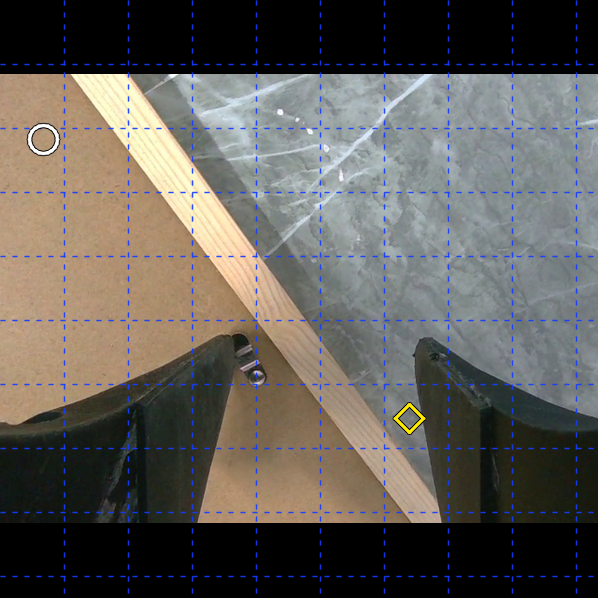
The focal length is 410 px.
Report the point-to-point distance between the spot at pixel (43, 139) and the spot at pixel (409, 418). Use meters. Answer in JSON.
{"answer_m": 0.180}

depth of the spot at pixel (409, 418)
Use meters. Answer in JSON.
{"answer_m": 0.180}

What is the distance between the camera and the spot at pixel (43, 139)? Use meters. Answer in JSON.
{"answer_m": 0.150}

